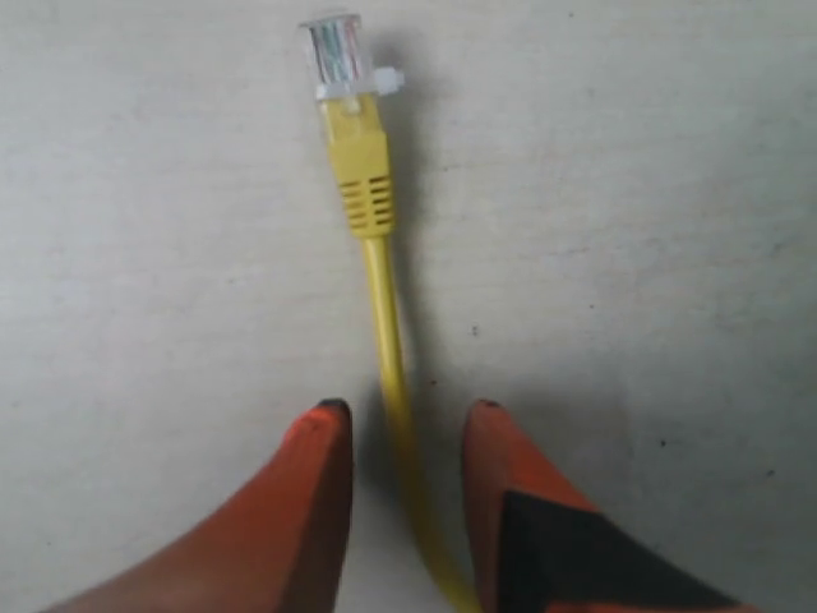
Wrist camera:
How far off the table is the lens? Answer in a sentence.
The camera is at 12.7 centimetres.
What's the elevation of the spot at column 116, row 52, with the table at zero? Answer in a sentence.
Its height is 0.0 centimetres.
